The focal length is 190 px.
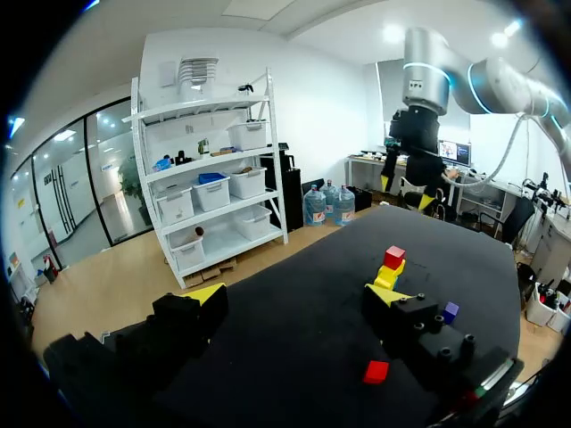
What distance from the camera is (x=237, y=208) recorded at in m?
1.47

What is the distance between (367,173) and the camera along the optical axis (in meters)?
2.92

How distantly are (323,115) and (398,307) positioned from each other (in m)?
2.60

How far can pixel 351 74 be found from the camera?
230.6 centimetres

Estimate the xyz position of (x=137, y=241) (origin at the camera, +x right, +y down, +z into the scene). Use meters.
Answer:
(-2.265, 0.338, 2.014)

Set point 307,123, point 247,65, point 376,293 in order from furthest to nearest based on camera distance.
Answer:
point 307,123 → point 247,65 → point 376,293

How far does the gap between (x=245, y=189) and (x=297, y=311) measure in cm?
129.2

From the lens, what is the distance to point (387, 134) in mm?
2666

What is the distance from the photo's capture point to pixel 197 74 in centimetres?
95.4

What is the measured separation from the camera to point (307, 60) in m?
1.82

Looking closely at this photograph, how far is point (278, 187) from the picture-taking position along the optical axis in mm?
1666

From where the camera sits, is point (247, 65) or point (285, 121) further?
point (285, 121)

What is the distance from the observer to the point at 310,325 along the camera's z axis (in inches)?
12.15

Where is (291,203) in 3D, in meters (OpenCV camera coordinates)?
(-0.029, -0.149, 1.978)

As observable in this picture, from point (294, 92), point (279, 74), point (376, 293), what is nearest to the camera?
point (376, 293)

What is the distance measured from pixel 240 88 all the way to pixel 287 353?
1657 mm

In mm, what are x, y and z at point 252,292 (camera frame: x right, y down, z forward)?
(-94, 169, 398)

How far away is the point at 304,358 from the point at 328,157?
251.0cm

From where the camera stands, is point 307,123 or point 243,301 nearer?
point 243,301

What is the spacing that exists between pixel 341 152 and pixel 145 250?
9.901 ft

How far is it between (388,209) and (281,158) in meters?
1.40

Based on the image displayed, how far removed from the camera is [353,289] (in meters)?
0.39

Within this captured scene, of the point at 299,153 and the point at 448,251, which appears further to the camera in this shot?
the point at 299,153
